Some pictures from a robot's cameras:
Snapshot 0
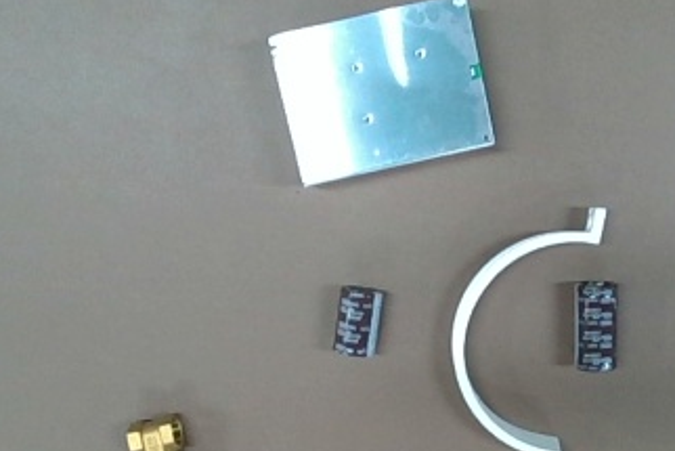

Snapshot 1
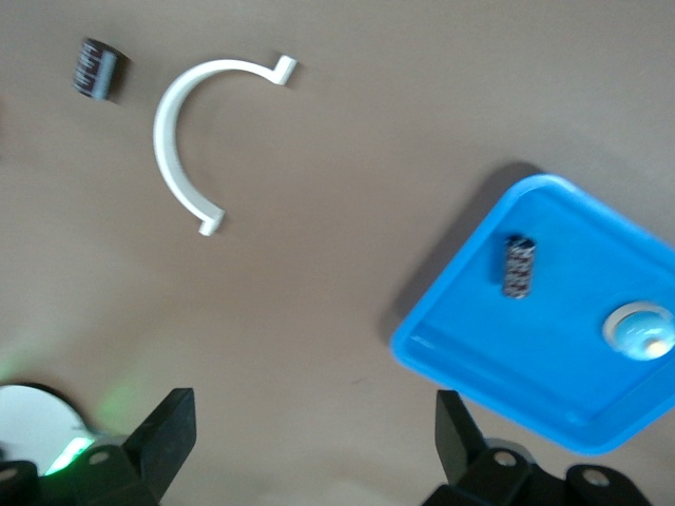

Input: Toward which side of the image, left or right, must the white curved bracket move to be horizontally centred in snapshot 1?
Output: right
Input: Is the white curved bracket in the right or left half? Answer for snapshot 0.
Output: right
